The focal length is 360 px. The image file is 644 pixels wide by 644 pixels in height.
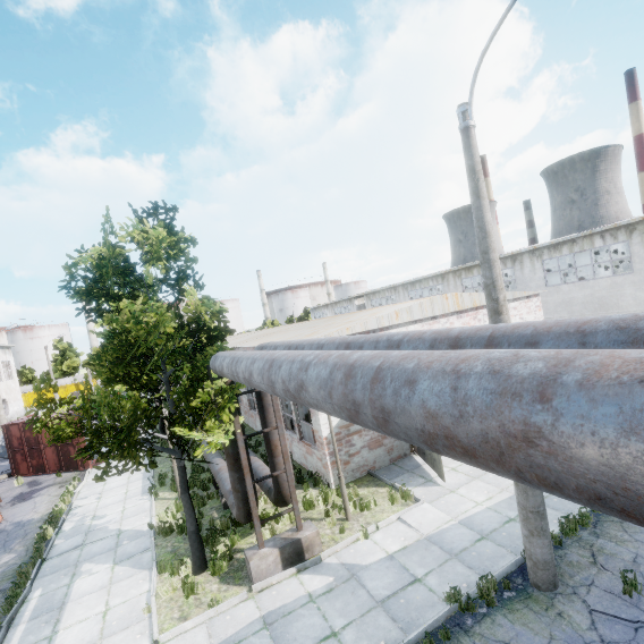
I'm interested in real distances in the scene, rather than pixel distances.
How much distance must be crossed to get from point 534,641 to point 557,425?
6.98 metres

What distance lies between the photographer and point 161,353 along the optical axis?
8459 millimetres

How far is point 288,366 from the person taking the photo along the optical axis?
3690 mm

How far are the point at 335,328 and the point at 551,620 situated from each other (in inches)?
387

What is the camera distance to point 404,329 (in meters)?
13.8

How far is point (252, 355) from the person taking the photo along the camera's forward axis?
17.5ft

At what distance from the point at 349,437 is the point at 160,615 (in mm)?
6852

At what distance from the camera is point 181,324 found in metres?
8.94

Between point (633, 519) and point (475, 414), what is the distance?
571 millimetres

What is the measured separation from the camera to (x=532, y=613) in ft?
19.7

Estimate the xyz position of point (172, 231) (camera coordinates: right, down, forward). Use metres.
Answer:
(-3.61, -2.17, 9.06)

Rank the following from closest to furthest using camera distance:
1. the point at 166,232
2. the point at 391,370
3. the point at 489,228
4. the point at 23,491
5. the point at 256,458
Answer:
the point at 391,370, the point at 489,228, the point at 166,232, the point at 256,458, the point at 23,491

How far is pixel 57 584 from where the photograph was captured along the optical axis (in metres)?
9.88

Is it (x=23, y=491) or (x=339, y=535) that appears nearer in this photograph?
(x=339, y=535)

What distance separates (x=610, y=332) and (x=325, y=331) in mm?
11606

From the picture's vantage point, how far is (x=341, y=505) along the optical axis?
10449 millimetres

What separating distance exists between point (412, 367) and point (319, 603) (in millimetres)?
7655

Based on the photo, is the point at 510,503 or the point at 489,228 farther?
the point at 510,503

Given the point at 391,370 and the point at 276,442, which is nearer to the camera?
the point at 391,370

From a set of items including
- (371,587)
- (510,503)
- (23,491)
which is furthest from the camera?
(23,491)

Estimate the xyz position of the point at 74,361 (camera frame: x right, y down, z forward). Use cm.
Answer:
(-4821, 786, 7281)

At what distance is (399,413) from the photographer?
1.96 metres

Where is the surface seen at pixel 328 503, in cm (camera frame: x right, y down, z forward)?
(21, 564, 1104)
